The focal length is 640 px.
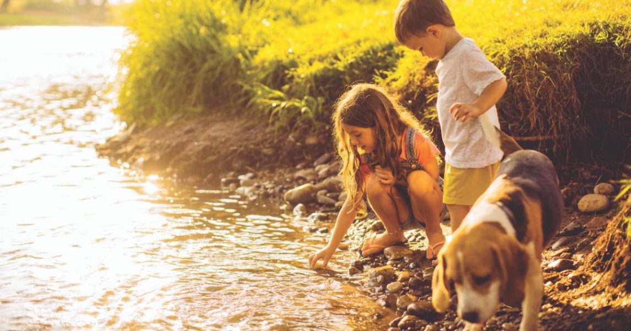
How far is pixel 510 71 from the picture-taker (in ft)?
15.7

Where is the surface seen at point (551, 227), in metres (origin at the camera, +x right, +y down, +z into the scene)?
(1.05, 0.27, 2.84)

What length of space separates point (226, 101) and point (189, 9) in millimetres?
1585

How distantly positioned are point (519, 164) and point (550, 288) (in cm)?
80

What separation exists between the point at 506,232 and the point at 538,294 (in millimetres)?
303

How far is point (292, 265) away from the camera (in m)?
4.42

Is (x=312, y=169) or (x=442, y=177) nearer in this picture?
(x=442, y=177)

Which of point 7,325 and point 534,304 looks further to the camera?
point 7,325

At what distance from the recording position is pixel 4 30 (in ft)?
82.7

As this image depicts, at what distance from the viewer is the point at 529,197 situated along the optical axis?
272cm

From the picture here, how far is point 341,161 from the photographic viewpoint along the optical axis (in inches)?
199

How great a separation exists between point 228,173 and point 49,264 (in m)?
2.43

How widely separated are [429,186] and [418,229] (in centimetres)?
66

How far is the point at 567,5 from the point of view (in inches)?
212

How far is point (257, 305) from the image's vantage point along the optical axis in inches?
149

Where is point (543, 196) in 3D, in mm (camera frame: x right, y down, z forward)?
(992, 136, 2785)

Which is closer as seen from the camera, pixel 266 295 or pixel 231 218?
pixel 266 295

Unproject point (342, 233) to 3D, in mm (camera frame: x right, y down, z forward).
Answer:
(175, 443, 4199)

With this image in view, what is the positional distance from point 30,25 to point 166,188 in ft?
87.0

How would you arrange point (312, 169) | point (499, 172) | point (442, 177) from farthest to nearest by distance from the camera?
point (312, 169)
point (442, 177)
point (499, 172)

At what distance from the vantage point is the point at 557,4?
5.45 m

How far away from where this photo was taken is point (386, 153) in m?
4.02

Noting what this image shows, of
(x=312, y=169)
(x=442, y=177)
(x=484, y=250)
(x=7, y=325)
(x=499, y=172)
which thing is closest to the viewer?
(x=484, y=250)
